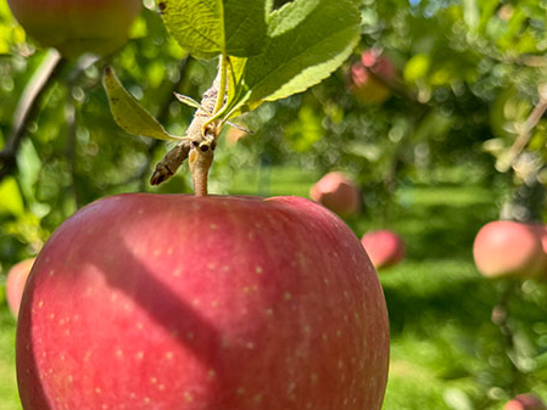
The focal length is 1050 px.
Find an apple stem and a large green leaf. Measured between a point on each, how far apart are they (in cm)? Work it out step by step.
Apple stem: at (201, 166), depth: about 25.6 cm
Large green leaf: at (299, 49), depth: about 24.6 cm
Gap in the image plane: about 3.5 cm
Depth gap = 25.6 - 24.6 = 1.0 cm
Straight-line distance = sqrt(gap in the image plane^2 + depth gap^2) = sqrt(3.5^2 + 1.0^2) = 3.6 cm
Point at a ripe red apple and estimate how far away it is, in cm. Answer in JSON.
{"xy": [200, 358], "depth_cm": 25.0}
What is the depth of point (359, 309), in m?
0.264
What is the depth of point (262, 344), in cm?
24.9
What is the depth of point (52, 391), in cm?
26.8
